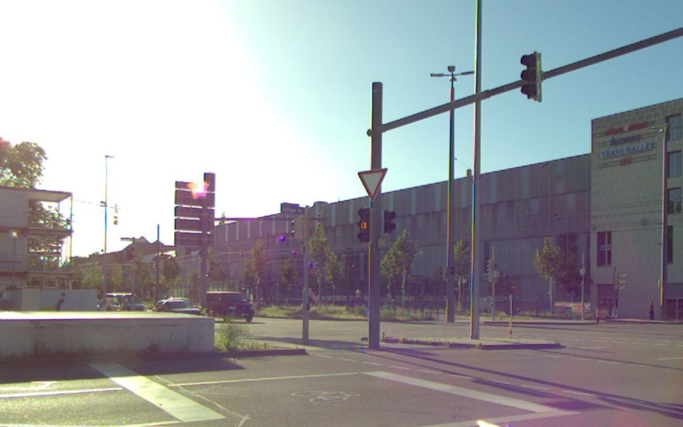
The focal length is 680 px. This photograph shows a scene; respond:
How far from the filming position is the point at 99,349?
482 inches

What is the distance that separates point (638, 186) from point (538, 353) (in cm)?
6141

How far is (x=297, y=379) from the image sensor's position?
9749 millimetres

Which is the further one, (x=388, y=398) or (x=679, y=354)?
(x=679, y=354)

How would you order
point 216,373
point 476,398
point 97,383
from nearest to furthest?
point 476,398 → point 97,383 → point 216,373

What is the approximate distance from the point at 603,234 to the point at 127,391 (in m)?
71.7

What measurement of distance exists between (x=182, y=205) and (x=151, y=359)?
71.3ft

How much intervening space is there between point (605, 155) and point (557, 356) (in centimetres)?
6438

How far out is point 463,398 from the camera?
8598 mm

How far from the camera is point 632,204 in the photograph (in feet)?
231

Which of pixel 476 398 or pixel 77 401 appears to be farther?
pixel 476 398

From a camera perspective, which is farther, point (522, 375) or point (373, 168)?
point (373, 168)

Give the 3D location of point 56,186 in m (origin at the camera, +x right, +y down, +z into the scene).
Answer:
(-19.87, -1.71, 47.48)

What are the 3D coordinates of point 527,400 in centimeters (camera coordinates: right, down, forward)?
(239, 230, 846)

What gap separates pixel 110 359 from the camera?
38.4ft

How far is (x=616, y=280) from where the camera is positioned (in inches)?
2645

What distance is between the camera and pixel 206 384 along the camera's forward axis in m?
9.27

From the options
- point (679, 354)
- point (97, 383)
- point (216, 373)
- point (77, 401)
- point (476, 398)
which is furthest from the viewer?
point (679, 354)

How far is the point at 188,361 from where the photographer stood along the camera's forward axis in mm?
11677

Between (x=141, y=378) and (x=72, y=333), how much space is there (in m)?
3.18

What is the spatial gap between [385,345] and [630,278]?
61450 millimetres

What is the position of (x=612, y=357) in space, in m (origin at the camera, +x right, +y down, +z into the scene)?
(5.81, 2.97, 14.25)

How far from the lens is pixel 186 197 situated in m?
33.1
